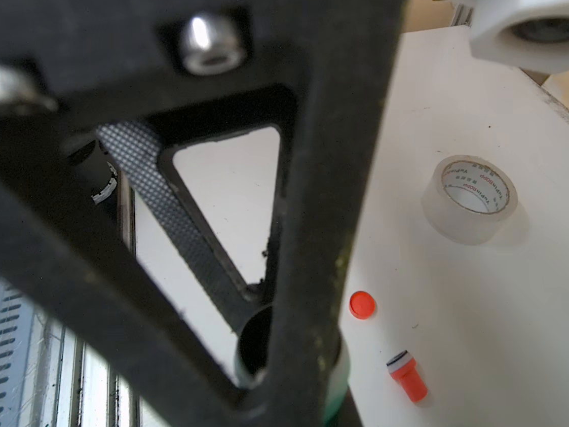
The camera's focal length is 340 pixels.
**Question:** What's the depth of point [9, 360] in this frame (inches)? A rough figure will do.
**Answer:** Around 13 in

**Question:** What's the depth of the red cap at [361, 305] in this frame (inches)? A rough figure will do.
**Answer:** Around 14 in

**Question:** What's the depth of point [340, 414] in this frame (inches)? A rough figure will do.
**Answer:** Around 3 in

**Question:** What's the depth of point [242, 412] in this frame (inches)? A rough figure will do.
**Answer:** Around 2 in

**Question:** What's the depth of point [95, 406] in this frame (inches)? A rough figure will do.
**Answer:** Around 12 in

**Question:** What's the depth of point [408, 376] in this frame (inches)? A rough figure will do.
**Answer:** Around 12 in

